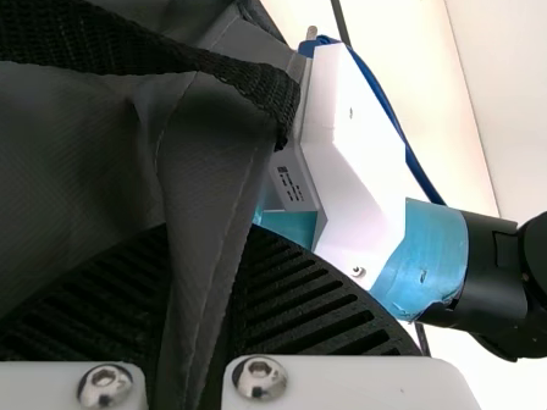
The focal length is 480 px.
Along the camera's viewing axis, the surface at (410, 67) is 64.5 cm out.
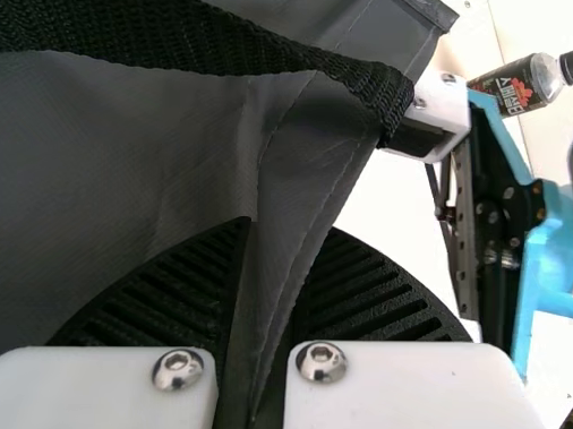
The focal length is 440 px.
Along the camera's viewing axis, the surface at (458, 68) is 61.5 cm out.
